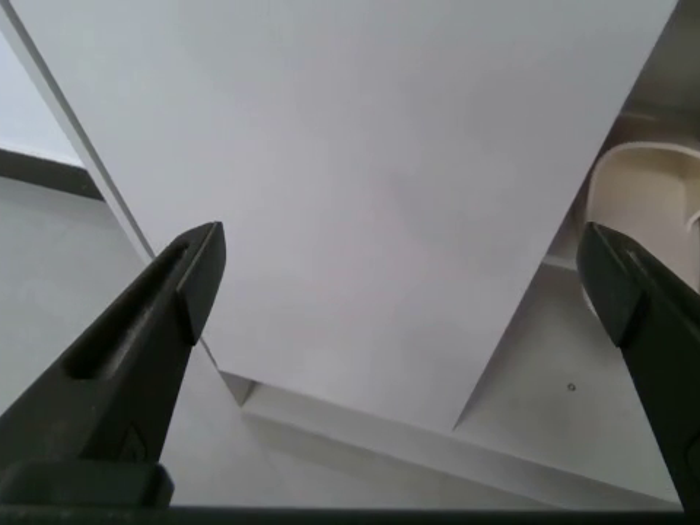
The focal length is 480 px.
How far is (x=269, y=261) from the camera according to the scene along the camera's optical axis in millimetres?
357

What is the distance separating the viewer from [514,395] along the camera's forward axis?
555 mm

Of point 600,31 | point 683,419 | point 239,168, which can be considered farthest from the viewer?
point 239,168

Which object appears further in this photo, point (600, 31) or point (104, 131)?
point (104, 131)

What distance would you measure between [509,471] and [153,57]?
639 millimetres

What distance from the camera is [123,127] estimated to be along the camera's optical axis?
11.25 inches

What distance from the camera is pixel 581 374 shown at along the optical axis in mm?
567

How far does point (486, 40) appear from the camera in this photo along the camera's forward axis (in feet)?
0.617

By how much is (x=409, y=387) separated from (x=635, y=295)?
15.26 inches

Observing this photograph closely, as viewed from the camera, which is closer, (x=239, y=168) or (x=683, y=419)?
(x=683, y=419)

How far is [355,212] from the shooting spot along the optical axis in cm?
29.0

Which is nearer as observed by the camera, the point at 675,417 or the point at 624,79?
the point at 675,417

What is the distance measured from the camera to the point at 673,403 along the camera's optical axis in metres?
0.086

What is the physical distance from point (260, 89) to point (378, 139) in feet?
0.210

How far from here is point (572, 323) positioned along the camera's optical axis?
0.601m

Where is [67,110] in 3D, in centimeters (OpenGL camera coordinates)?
(-16.6, 9.0, -28.6)

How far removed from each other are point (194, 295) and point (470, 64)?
154 millimetres

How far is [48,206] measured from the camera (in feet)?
2.935

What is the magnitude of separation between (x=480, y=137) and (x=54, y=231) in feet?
2.860

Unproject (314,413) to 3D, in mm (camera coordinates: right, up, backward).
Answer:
(-49, -214, -676)

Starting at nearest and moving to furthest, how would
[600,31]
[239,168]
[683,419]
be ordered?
1. [683,419]
2. [600,31]
3. [239,168]

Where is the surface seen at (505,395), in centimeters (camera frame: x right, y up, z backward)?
(18.6, -15.9, -55.5)

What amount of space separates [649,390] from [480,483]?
0.629 meters
